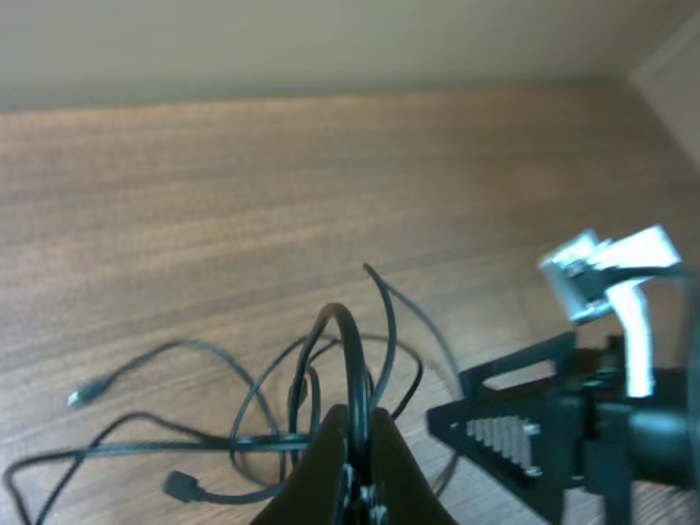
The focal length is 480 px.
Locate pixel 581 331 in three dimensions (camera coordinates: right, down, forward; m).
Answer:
(0.252, 0.075, 0.506)

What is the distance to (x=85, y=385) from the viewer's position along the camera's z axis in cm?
34.2

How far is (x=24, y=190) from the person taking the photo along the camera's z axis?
395 millimetres

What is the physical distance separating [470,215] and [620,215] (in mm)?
244

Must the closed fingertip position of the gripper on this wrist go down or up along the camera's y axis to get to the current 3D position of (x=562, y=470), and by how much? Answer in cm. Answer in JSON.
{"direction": "down", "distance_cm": 6.0}

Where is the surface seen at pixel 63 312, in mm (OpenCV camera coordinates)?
(-216, 38, 360)

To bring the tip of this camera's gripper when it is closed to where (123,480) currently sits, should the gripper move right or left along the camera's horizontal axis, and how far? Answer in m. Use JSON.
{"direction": "left", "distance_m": 0.155}

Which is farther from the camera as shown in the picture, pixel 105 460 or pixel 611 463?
pixel 105 460

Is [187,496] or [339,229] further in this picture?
[339,229]

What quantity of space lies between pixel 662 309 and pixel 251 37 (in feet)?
1.84

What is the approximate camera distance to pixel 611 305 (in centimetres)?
21.8

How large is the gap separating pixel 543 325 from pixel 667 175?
1.326 feet

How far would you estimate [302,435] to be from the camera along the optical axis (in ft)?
1.21

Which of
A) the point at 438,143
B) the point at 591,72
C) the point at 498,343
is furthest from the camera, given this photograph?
the point at 591,72

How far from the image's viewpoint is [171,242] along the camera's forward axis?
16.23 inches

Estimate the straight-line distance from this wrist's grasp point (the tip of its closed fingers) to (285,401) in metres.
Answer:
0.30

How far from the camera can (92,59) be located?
421 mm

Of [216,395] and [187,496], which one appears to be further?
[216,395]

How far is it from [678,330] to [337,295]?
1.407 feet

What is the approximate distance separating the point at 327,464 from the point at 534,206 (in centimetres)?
56.9

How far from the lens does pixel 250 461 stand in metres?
0.35

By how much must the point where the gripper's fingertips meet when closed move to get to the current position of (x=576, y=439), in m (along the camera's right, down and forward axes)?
(0.099, 0.045, 0.110)

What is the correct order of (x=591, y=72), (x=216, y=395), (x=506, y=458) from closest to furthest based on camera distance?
(x=506, y=458)
(x=216, y=395)
(x=591, y=72)

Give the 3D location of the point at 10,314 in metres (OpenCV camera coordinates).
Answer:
(-0.247, 0.038, 0.349)

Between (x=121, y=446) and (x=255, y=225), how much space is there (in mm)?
212

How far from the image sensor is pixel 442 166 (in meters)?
0.56

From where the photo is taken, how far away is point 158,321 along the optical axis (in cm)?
37.8
